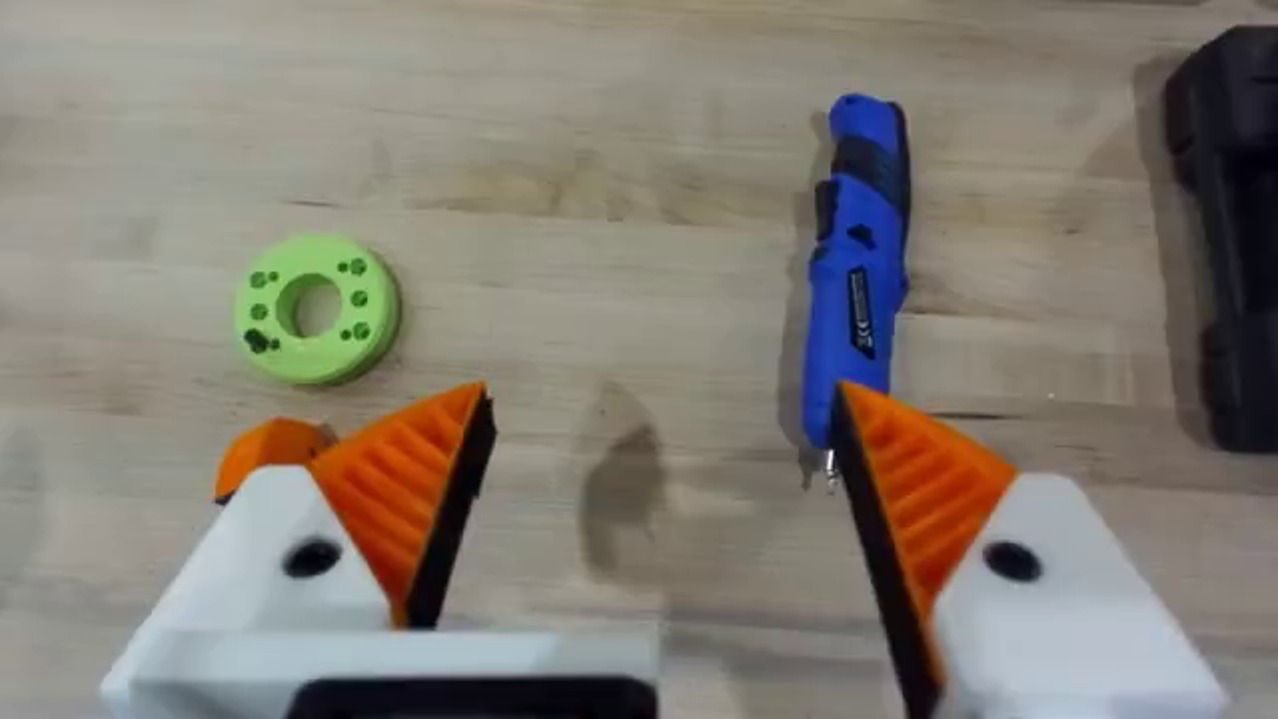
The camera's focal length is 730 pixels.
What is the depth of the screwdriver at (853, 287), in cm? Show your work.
Actual span ≈ 5.4 cm
Edges: (808, 284), (906, 291)
Span in pixels = sqrt((906 - 808)^2 + (291 - 284)^2) = 98 px
Depth = focal length * actual span / span in pixels = 730 * 5.4 / 98 = 40.2 cm
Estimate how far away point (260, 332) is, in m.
0.408
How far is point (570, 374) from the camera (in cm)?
42.5
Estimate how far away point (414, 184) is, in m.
0.449
